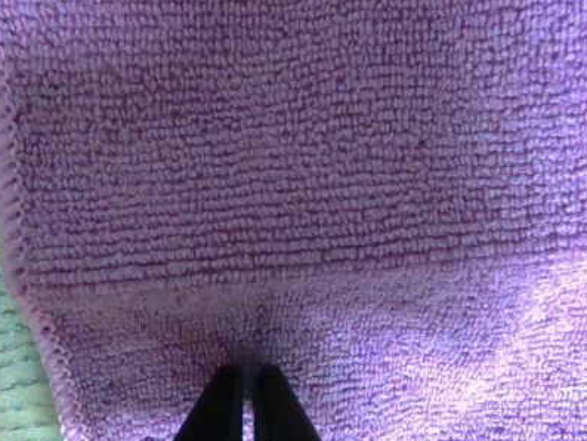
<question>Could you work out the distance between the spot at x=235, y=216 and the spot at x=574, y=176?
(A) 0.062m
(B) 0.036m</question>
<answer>(A) 0.062m</answer>
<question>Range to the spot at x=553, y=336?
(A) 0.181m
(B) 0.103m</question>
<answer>(B) 0.103m</answer>
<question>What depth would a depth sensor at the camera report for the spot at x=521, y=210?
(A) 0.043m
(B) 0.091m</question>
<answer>(B) 0.091m</answer>
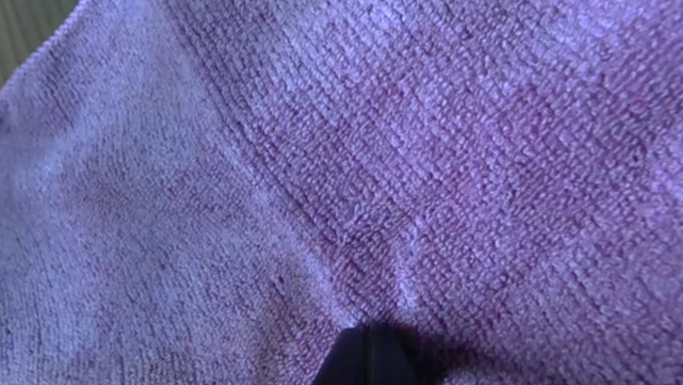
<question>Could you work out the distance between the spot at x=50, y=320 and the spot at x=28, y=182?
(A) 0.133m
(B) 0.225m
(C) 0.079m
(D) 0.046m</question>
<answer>(D) 0.046m</answer>
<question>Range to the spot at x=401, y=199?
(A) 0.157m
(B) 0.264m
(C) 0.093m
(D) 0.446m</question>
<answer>(C) 0.093m</answer>
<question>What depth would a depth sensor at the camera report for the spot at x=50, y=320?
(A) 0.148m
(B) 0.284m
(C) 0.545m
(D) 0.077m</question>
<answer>(A) 0.148m</answer>
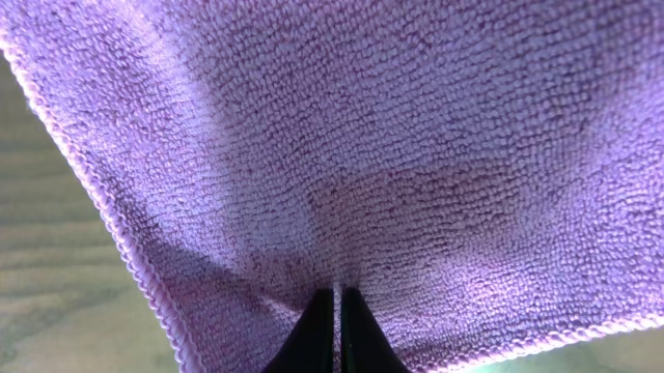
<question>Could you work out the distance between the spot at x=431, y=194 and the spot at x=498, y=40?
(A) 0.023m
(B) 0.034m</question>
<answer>(B) 0.034m</answer>
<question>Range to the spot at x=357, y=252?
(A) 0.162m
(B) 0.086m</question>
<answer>(B) 0.086m</answer>
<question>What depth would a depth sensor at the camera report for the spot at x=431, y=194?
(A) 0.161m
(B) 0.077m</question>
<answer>(B) 0.077m</answer>
